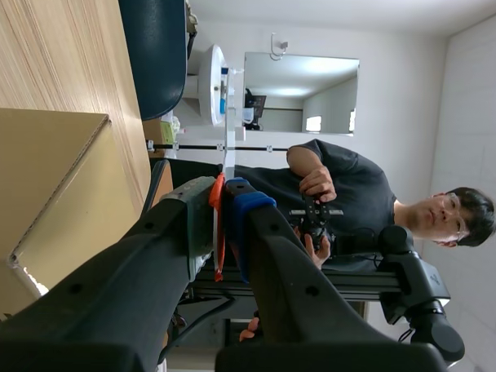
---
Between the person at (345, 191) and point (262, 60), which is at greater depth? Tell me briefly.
Point (262, 60) is the more distant one.
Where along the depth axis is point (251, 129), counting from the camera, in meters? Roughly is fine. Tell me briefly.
Around 2.8 meters.
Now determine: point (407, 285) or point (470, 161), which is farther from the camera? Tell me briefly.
Point (470, 161), by depth.
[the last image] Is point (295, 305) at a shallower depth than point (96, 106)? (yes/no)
Yes.
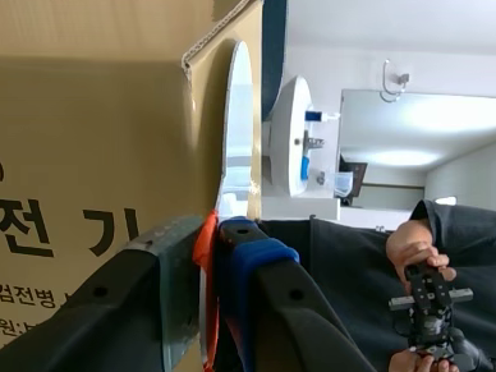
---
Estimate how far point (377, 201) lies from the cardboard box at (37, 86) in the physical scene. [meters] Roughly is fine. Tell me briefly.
2.9 meters or so.
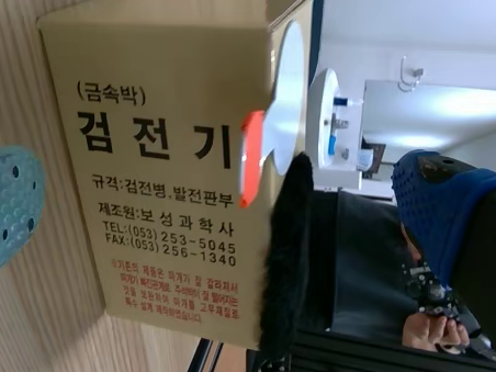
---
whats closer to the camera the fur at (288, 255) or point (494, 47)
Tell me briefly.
The fur at (288, 255) is closer.
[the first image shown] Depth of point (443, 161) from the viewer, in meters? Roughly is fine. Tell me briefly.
Somewhere near 2.6 meters.
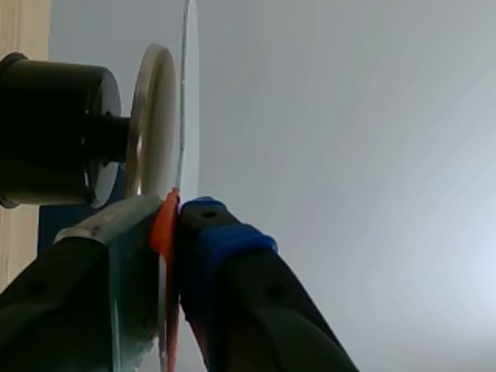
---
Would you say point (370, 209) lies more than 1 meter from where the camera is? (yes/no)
Yes.
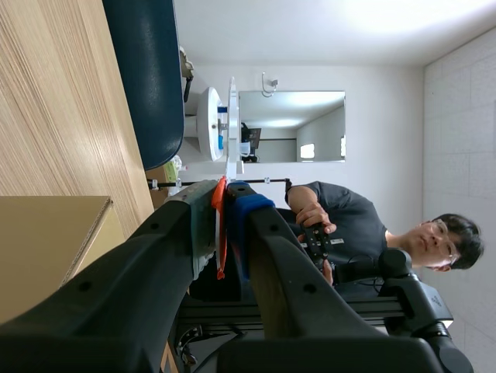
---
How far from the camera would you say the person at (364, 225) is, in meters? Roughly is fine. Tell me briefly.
Close to 1.1 meters.
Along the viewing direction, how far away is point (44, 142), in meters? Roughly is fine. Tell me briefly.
Point (44, 142) sits about 0.3 meters away.
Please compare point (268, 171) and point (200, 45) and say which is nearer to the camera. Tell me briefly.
That would be point (200, 45).
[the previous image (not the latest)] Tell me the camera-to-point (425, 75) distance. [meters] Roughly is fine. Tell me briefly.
It's 1.3 meters away.
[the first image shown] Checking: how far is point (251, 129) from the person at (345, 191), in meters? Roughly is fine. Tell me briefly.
~1.8 meters
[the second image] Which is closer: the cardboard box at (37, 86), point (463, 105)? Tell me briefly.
The cardboard box at (37, 86) is closest.
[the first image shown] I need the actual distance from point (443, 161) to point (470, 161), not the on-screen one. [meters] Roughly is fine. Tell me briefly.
Close to 0.3 meters.
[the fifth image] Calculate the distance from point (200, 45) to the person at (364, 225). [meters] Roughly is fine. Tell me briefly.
Around 1.8 meters.
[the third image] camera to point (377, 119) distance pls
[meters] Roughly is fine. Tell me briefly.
That's 2.8 meters.
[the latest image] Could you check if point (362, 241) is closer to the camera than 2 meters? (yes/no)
Yes.
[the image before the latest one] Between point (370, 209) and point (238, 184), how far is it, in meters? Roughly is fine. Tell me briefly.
About 0.4 meters, straight-line.
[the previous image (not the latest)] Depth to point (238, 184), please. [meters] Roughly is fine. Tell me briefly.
About 1.6 meters from the camera.
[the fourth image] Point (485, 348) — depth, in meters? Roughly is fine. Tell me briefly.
Looks like 2.4 meters.
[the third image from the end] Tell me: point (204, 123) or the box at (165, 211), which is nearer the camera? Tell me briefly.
Should be point (204, 123).
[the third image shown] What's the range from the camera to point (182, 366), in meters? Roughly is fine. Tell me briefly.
0.4 meters, roughly.
